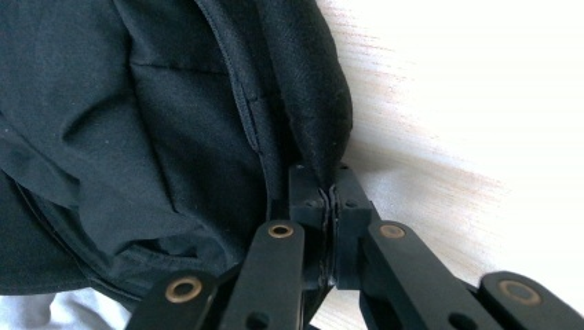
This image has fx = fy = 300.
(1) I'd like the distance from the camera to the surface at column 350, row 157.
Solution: 13.7 centimetres
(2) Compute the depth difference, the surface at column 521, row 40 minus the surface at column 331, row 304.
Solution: -6.5 centimetres
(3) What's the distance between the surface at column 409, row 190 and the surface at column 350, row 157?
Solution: 2.9 centimetres
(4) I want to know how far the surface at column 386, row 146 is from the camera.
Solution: 13.0 centimetres
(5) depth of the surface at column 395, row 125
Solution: 12.6 centimetres
